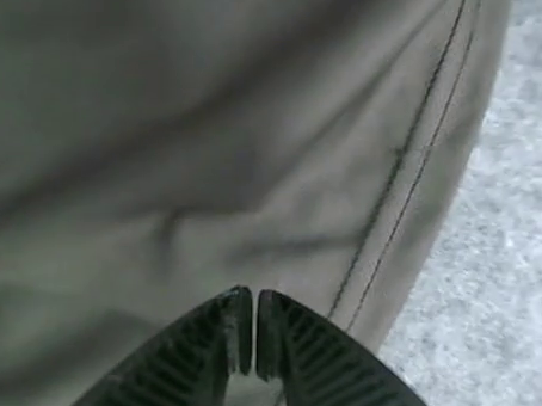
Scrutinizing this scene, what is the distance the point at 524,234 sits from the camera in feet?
0.515

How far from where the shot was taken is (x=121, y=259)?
165 millimetres

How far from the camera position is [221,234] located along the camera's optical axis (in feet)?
0.531

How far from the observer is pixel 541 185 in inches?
6.12

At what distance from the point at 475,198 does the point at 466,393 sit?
6.0cm

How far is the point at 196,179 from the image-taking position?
16.1 cm

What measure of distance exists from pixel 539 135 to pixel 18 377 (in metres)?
0.166

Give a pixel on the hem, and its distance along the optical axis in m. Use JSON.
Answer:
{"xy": [418, 154], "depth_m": 0.157}

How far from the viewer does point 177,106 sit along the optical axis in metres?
0.163

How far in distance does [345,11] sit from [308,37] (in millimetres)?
13

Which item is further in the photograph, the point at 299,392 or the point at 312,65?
the point at 312,65

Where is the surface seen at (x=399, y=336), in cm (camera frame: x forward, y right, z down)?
(16.2, 3.9, 4.1)

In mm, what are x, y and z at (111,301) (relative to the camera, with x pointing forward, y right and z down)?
(165, -47, 29)

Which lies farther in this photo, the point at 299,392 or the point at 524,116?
the point at 524,116

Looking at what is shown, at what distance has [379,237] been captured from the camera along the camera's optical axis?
158mm

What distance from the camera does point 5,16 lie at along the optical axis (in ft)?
0.536

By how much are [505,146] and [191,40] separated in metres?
0.098
